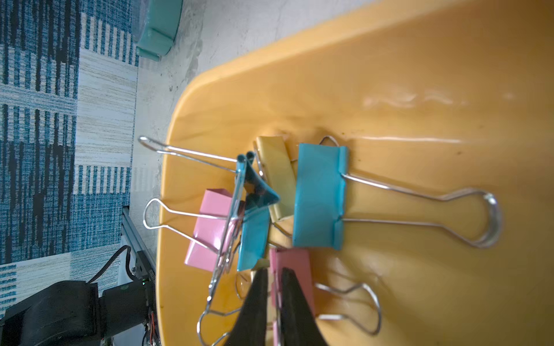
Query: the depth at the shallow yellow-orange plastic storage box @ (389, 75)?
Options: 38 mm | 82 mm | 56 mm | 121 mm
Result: 56 mm
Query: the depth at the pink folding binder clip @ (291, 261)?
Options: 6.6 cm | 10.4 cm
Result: 10.4 cm
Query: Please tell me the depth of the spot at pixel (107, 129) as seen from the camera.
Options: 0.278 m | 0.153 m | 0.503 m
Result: 0.503 m
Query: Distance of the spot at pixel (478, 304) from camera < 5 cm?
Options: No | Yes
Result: No
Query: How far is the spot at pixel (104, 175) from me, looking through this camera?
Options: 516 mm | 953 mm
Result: 516 mm
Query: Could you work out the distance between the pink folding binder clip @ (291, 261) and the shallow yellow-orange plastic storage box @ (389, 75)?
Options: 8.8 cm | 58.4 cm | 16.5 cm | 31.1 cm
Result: 8.8 cm
